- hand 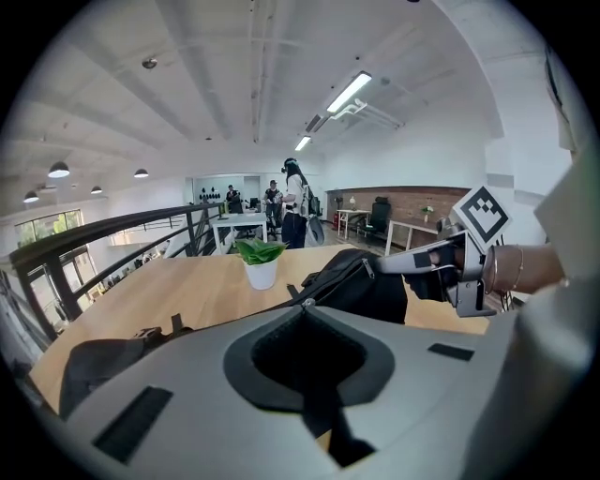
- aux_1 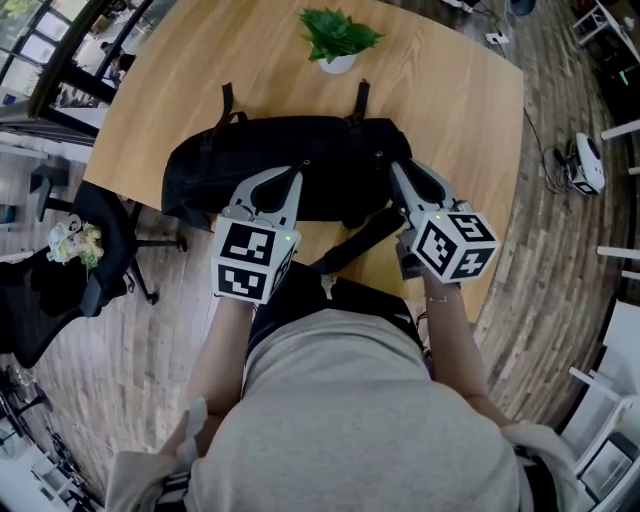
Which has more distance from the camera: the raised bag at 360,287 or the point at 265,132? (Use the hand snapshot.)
The point at 265,132 lies farther out.

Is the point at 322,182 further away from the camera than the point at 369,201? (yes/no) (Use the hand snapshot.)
Yes

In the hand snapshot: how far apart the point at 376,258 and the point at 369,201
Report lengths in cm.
About 394 centimeters, straight-line.

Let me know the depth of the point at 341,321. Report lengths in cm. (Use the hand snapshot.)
The point at 341,321 sits about 8 centimeters away.

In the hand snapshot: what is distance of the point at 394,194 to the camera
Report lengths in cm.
That's 281 centimeters.

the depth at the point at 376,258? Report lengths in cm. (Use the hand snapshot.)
20 centimeters from the camera.

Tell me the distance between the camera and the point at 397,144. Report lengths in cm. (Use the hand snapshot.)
It's 236 centimeters away.

